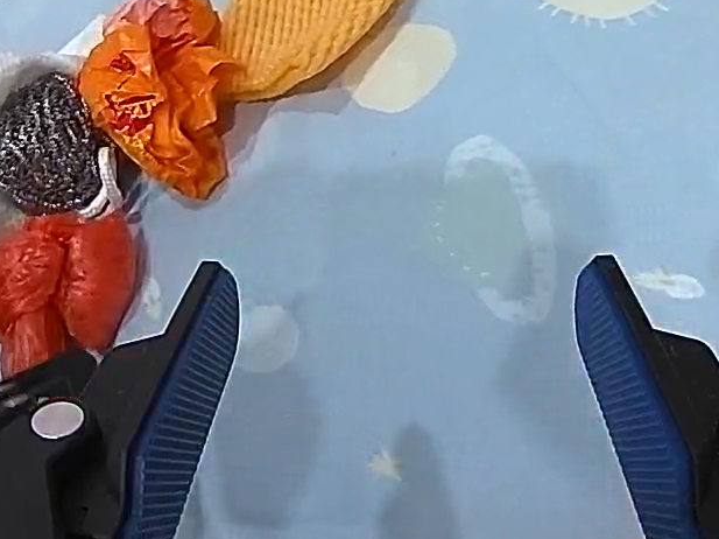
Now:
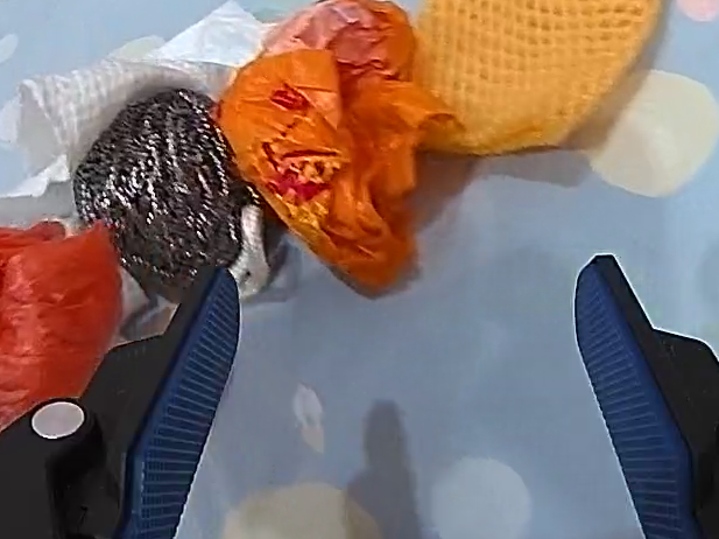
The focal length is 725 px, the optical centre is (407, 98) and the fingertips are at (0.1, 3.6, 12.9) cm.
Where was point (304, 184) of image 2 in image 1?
[134, 120]
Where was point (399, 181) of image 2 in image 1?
[205, 117]
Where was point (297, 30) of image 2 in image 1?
[123, 14]
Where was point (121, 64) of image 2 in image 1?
[13, 54]
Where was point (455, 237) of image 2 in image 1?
[252, 158]
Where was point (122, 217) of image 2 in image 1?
[15, 162]
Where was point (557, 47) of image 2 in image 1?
[326, 13]
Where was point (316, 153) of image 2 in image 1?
[141, 98]
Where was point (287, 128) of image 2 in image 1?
[121, 84]
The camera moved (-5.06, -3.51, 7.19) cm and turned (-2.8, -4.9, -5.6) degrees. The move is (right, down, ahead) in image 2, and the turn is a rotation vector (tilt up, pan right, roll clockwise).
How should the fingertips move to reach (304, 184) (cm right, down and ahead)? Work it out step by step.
In image 1: (134, 120)
Lens distortion: small
Corrected for the turn = (134, 120) rotated by (2.8, 4.9, 5.6) degrees = (203, 61)
Parallax in y = 61 − 184 = -123 px
Pixels from centre = 61 − 98 = -37 px
Depth = (focal length × move down − pixels from centre × move ahead) / parallax = (725 × (-3.51) − (-37) × 7.19) / (-123) = (-2544.75 − (-266.03)) / (-123) = -2278.72 / (-123) = 18.5 cm
Right of the camera = (x − centre x) × depth / focal length = (304 − 407) × 18.5 / 725 = -2.6 cm
Down from the camera = (y − centre y) × depth / focal length = (184 − 98) × 18.5 / 725 = 2.2 cm
Offset = (right, down, depth) − fingertips = (-2.6, 2.2, 18.5) − (0.1, 3.6, 12.9) = (-2.7, -1.4, 5.6) cm
Between the fingers? no
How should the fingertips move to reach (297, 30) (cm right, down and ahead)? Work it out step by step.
In image 1: (123, 14)
Lens distortion: too large to triangulate
Depth ≈ 19.4 cm
Right of the camera = (x − centre x) × depth / focal length = (297 − 407) × 19.4 / 725 = -2.9 cm
Down from the camera = (y − centre y) × depth / focal length = (30 − 98) × 19.4 / 725 = -1.8 cm
Offset = (right, down, depth) − fingertips = (-2.9, -1.8, 19.4) − (0.1, 3.6, 12.9) = (-3.0, -5.4, 6.5) cm
Between the fingers? no
